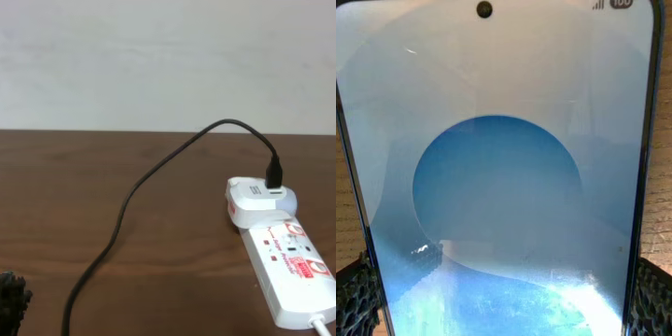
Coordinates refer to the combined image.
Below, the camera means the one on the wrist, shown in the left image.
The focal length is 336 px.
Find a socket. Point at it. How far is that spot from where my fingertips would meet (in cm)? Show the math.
Where the fingertips would meet: pixel (179, 301), depth ~ 9.5 cm
Socket: pixel (292, 265), depth ~ 30.2 cm
Forward = object depth - fingertip depth = 30.2 - 9.5 = 20.7 cm
Right of the fingertips ~ 10.1 cm
Down from the fingertips ~ 4.4 cm
Straight-line distance = sqrt(forward**2 + right**2 + down**2) = sqrt(20.7**2 + 10.1**2 + 4.4**2) = 23.4 cm
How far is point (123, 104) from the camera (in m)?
0.588
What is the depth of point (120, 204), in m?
0.416
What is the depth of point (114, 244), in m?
0.353
